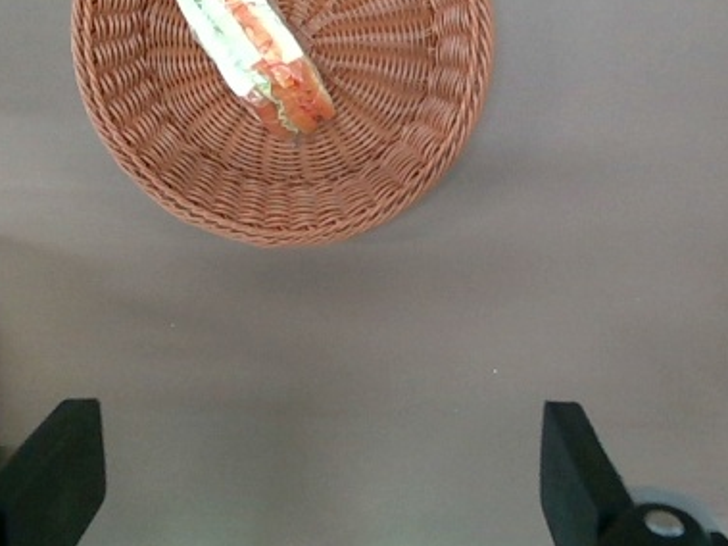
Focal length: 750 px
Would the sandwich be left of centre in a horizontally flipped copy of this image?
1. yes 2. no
2.
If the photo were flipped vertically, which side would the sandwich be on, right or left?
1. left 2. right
1.
